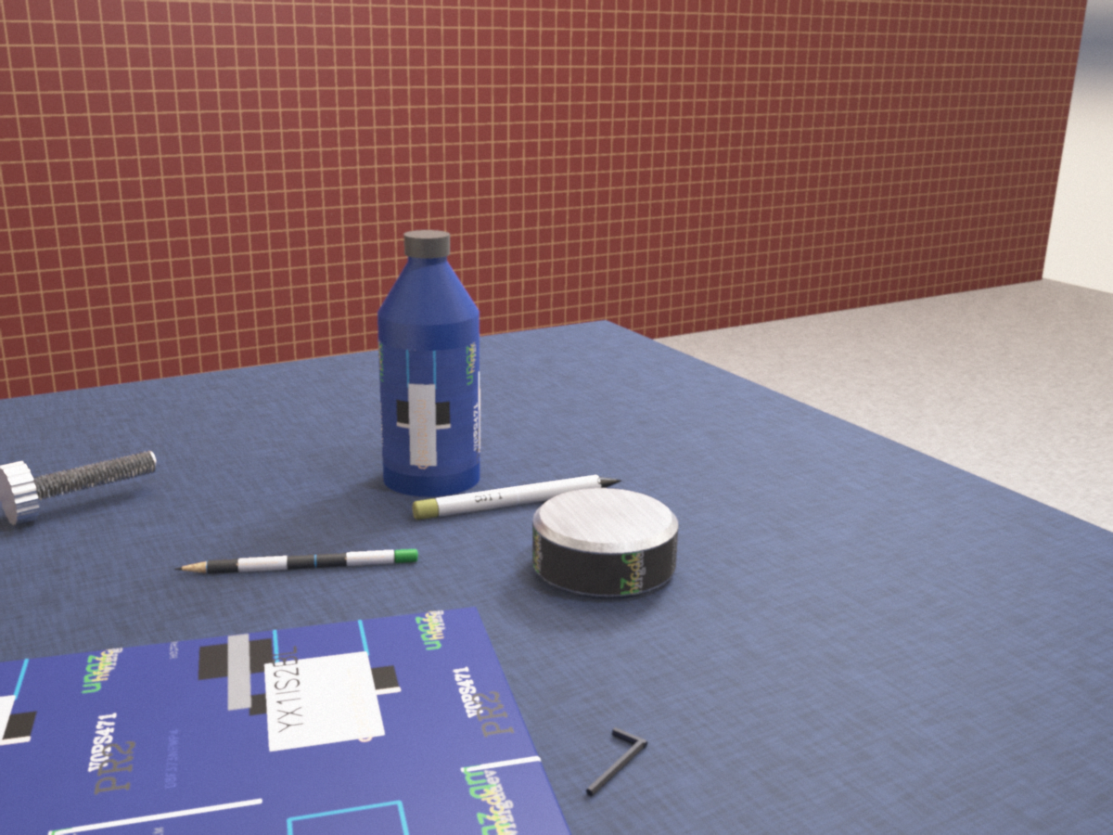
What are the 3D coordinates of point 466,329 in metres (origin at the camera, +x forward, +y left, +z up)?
(0.741, 0.059, 0.058)

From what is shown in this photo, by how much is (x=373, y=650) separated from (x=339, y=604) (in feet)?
0.550

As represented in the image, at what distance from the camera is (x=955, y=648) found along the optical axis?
1.939 ft

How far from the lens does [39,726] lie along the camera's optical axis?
1.342 feet

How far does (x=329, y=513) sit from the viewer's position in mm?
738

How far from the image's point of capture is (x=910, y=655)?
583mm

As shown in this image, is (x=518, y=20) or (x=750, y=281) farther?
(x=750, y=281)

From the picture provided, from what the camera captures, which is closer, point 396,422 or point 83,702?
point 83,702

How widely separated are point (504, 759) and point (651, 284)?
378.6 centimetres

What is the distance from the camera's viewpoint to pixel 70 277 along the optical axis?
121.09 inches

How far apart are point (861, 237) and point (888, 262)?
0.692 feet

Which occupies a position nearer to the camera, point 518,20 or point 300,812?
point 300,812

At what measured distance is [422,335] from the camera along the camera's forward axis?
0.728 metres

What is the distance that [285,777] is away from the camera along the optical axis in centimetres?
38.5

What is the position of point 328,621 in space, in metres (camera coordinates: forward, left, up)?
(0.606, 0.122, -0.109)

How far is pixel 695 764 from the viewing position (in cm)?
49.4

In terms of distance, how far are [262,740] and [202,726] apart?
0.082 feet
